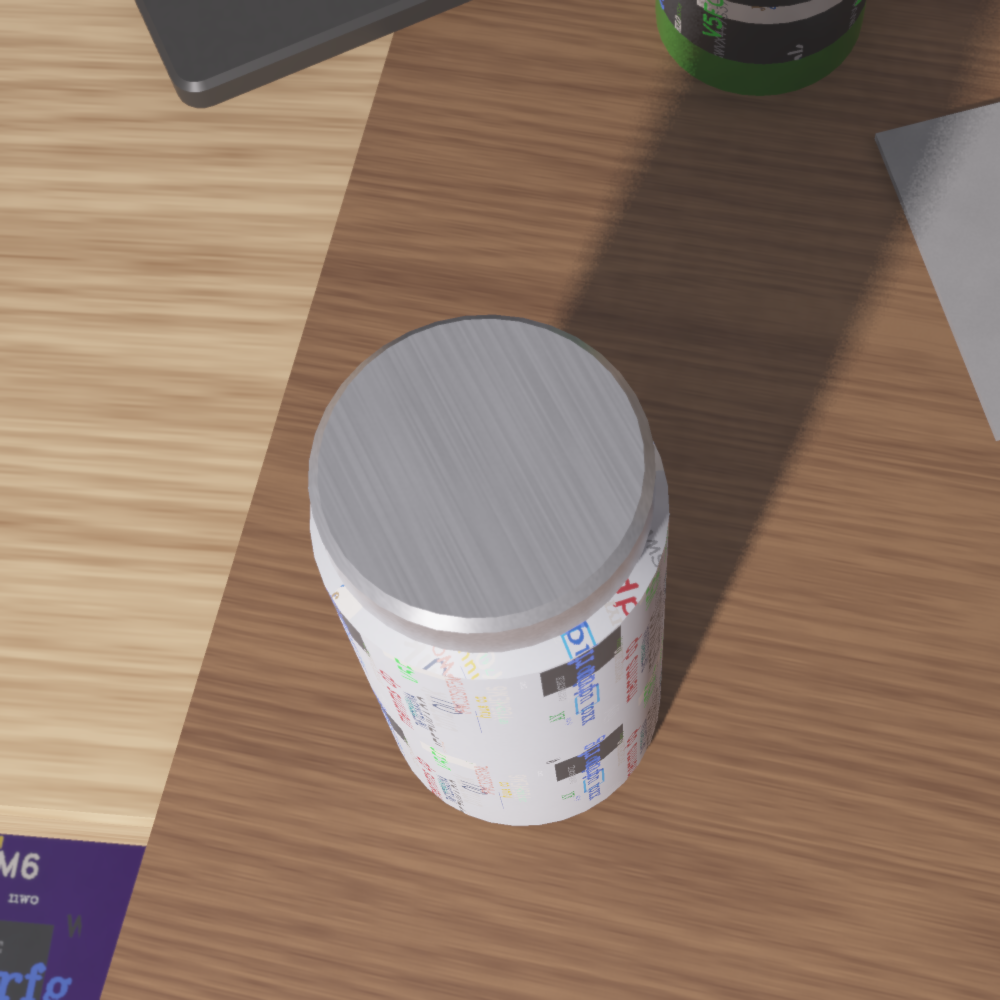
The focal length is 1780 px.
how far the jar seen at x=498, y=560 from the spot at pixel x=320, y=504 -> 0.034 meters.
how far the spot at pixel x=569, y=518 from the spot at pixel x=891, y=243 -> 0.218 meters.
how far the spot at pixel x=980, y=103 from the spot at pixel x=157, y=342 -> 0.243 meters.
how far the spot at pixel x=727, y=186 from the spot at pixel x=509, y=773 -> 0.200 meters.
